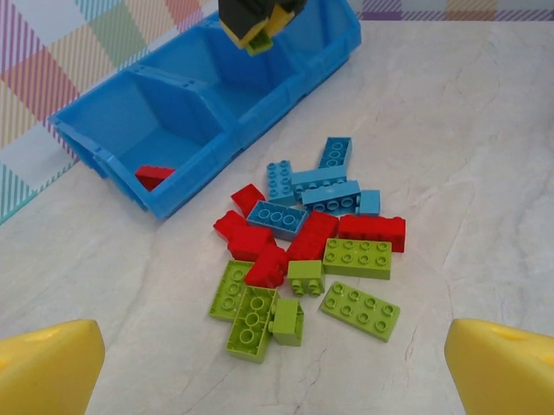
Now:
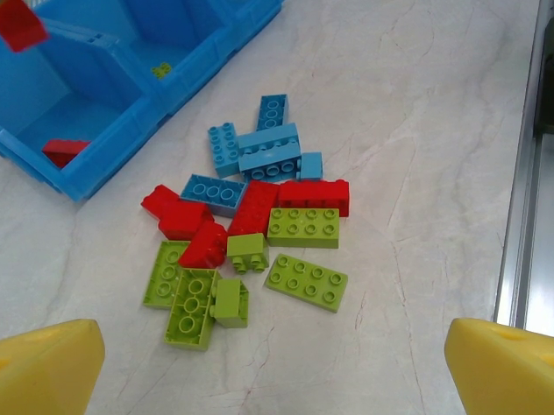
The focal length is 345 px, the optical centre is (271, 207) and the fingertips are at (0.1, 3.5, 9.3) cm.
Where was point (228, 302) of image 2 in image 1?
[286, 319]
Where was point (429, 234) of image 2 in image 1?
[486, 276]
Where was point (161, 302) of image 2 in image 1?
[225, 314]
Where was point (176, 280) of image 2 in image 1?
[239, 296]
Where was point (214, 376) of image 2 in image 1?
[267, 388]
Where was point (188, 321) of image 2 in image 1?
[247, 334]
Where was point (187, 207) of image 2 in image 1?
[253, 232]
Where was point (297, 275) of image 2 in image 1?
[351, 302]
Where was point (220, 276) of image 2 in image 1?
[279, 296]
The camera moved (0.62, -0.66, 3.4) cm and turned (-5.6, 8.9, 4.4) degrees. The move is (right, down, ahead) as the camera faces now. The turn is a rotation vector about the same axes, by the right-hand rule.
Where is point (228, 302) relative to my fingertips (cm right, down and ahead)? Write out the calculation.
In image 1: (286, 319)
Lens distortion: small
Without the rotation = (286, 319) rotated by (5.6, -8.9, -4.4) degrees = (240, 284)
Shift in y = 284 - 302 = -18 px
Pixels from centre = 284 - 207 = 77 px
Depth = (focal length · move down - pixels from centre · move ahead) / shift = (345 · (-0.66) - 77 · 3.4) / (-18) = (-227.7 - 261.8) / (-18) = -489.5 / (-18) = 27.2 cm
Right of the camera = (x - centre x) · depth / focal length = (228 - 271) · 27.2 / 345 = -3.4 cm
Down from the camera = (y - centre y) · depth / focal length = (302 - 207) · 27.2 / 345 = 7.5 cm
Offset = (right, down, depth) - fingertips = (-3.4, 7.5, 27.2) - (0.1, 3.5, 9.3) = (-3.5, 4.0, 17.9) cm
Between the fingers? no
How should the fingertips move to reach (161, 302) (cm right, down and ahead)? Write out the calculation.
In image 1: (225, 314)
Lens distortion: small
Without the rotation = (225, 314) rotated by (5.6, -8.9, -4.4) degrees = (178, 286)
Shift in x = 178 - 161 = 17 px
Pixels from centre = 178 - 271 = -93 px
Depth = (focal length · move right - pixels from centre · move ahead) / shift = (345 · 0.62 - (-93) · 3.4) / 17 = (213.9 - (-316.2)) / 17 = 530.1 / 17 = 31.2 cm
Right of the camera = (x - centre x) · depth / focal length = (161 - 271) · 31.2 / 345 = -9.9 cm
Down from the camera = (y - centre y) · depth / focal length = (302 - 207) · 31.2 / 345 = 8.6 cm
Offset = (right, down, depth) - fingertips = (-9.9, 8.6, 31.2) - (0.1, 3.5, 9.3) = (-10.0, 5.1, 21.9) cm
Between the fingers? no
